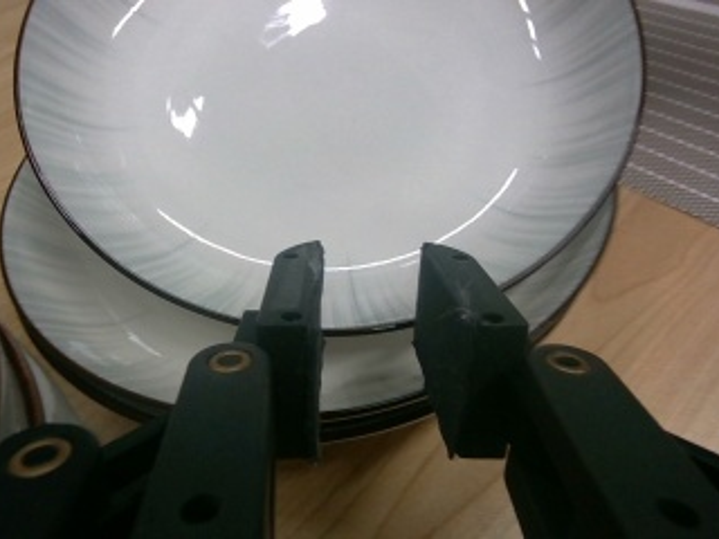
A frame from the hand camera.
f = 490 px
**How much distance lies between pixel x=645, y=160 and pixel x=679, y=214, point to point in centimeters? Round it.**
3

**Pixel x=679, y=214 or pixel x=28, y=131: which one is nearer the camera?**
pixel x=28, y=131

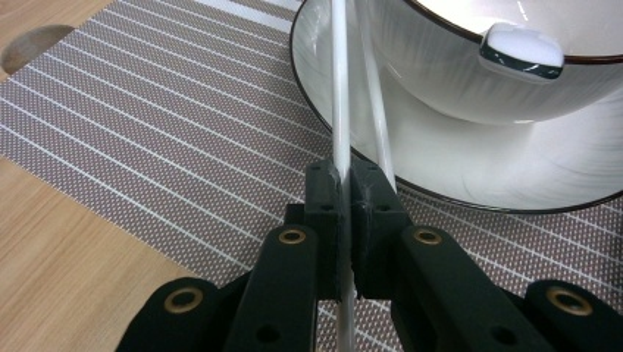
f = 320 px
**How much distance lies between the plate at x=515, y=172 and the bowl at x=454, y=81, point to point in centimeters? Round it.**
6

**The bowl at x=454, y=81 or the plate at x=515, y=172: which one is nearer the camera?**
bowl

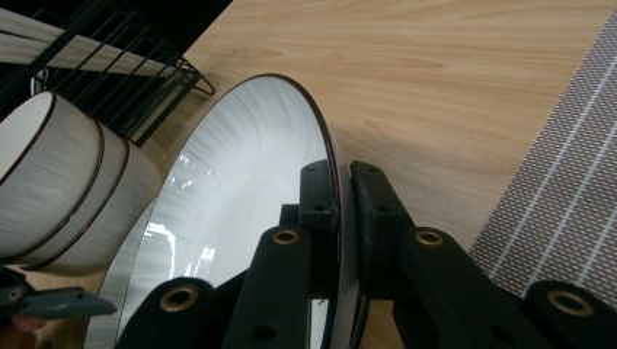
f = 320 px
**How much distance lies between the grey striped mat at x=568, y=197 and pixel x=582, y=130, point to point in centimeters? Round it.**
4

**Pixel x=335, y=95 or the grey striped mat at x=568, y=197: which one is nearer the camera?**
grey striped mat at x=568, y=197

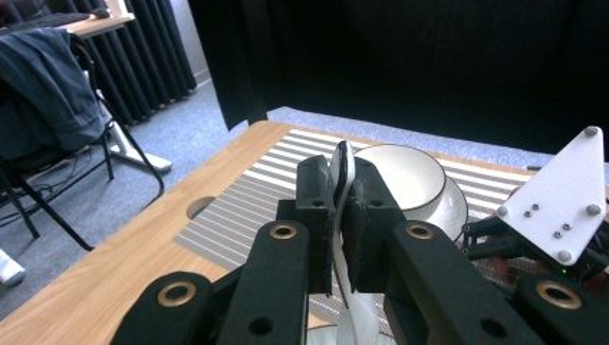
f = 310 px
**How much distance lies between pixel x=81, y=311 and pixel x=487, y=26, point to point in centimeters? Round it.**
124

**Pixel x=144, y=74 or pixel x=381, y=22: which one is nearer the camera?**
pixel x=381, y=22

